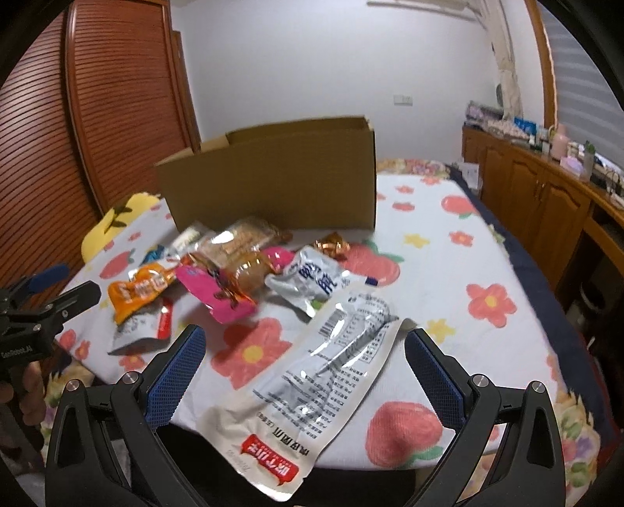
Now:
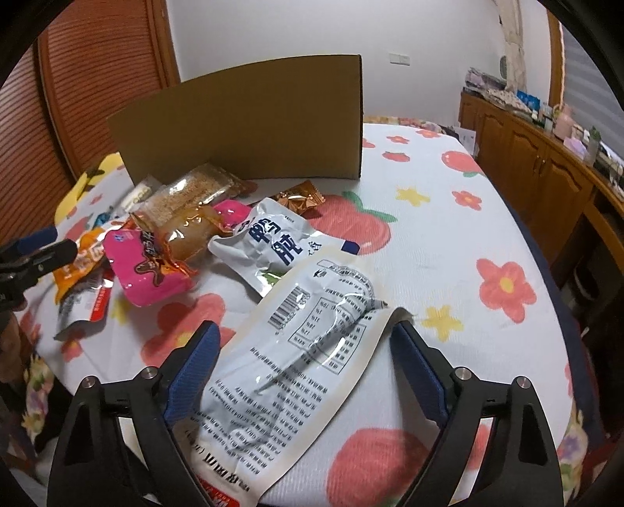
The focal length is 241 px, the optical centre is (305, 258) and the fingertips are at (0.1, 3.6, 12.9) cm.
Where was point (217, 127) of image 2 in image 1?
[260, 186]
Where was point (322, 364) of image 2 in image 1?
[357, 358]
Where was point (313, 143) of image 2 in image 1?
[338, 201]
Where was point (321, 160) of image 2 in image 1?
[344, 214]
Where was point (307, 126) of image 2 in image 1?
[334, 187]
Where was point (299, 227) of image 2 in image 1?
[333, 268]
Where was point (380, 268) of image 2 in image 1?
[393, 294]
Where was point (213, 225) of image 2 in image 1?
[268, 266]
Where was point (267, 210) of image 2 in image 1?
[308, 256]
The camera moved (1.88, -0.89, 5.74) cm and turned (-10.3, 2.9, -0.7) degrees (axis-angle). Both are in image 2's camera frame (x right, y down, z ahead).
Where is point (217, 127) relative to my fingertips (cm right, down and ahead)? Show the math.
In image 1: (260, 186)
Lens distortion: too large to triangulate
Depth ≈ 19.8 cm
Right of the camera ≈ -8.5 cm
Down from the camera ≈ -12.7 cm
Offset = (right, down, depth) - fingertips = (-8.5, -12.7, 19.8) - (0.1, 3.6, 12.9) = (-8.6, -16.3, 6.9) cm
Between the fingers? no
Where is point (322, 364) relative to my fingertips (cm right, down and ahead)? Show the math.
In image 1: (357, 358)
Lens distortion: small
Corrected for the turn = (357, 358) rotated by (10.3, -2.9, 0.7) degrees = (341, 310)
Disparity in y = 310 - 364 = -54 px
Pixels from centre = 310 - 258 = 52 px
Depth = (focal length × move down - pixels from centre × move ahead) / disparity = (241 × (-0.89) - 52 × 5.74) / (-54) = (-214.49 - 298.48) / (-54) = -512.97 / (-54) = 9.5 cm
Right of the camera ≈ 0.7 cm
Down from the camera ≈ 4.5 cm
Offset = (right, down, depth) - fingertips = (0.7, 4.5, 9.5) - (0.1, 3.6, 12.9) = (0.6, 0.9, -3.4) cm
Between the fingers? maybe
